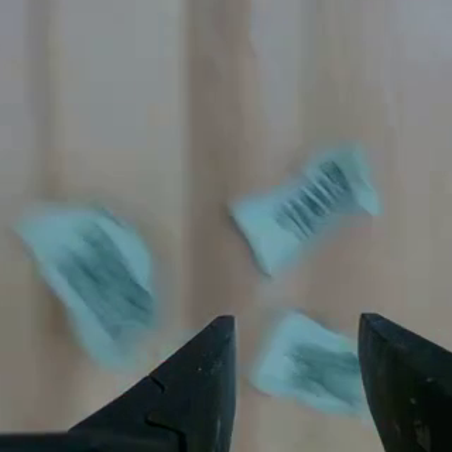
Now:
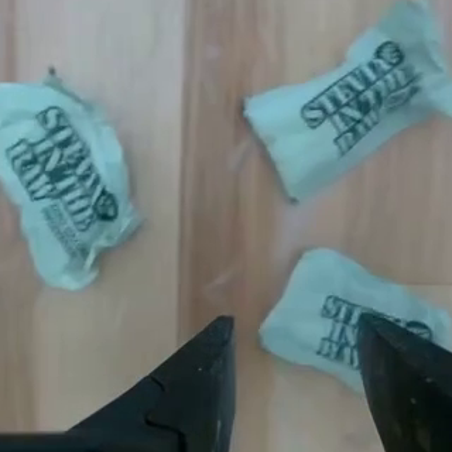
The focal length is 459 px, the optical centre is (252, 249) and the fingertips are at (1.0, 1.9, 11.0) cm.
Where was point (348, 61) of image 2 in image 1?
[305, 177]
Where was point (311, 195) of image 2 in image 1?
[280, 271]
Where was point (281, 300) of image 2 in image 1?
[260, 350]
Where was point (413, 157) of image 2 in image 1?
[345, 245]
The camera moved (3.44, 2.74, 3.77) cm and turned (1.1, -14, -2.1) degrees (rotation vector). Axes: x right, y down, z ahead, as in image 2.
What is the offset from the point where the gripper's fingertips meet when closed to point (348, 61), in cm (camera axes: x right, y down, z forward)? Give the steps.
Match in image 1: (305, 177)
Lens distortion: small
With the camera's turn undone = (305, 177) rotated by (-1.1, 14, 2.1) degrees = (427, 186)
Parallax in y = 186 - 61 = 125 px
Pixels from centre = 186 - 249 = -63 px
Depth = (focal length * move down - pixels from centre * move ahead) / parallax = (459 * 2.74 - (-63) * 3.77) / 125 = (1257.66 - (-237.51)) / 125 = 1495.17 / 125 = 12.0 cm
Right of the camera = (x - centre x) * depth / focal length = (348 - 252) * 12.0 / 459 = 2.5 cm
Down from the camera = (y - centre y) * depth / focal length = (61 - 249) * 12.0 / 459 = -4.9 cm
Offset = (right, down, depth) - fingertips = (2.5, -4.9, 12.0) - (1.0, 1.9, 11.0) = (1.5, -6.8, 1.0) cm
Between the fingers? no
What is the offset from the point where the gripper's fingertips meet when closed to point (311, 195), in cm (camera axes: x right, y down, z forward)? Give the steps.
Match in image 1: (280, 271)
Lens distortion: small
With the camera's turn undone = (280, 271) rotated by (-1.1, 14, 2.1) degrees = (396, 284)
Parallax in y = 284 - 195 = 89 px
Pixels from centre = 284 - 249 = 35 px
Depth = (focal length * move down - pixels from centre * move ahead) / parallax = (459 * 2.74 - 35 * 3.77) / 89 = (1257.66 - 131.95) / 89 = 1125.71 / 89 = 12.6 cm
Right of the camera = (x - centre x) * depth / focal length = (311 - 252) * 12.6 / 459 = 1.6 cm
Down from the camera = (y - centre y) * depth / focal length = (195 - 249) * 12.6 / 459 = -1.5 cm
Offset = (right, down, depth) - fingertips = (1.6, -1.5, 12.6) - (1.0, 1.9, 11.0) = (0.6, -3.4, 1.6) cm
Between the fingers? no
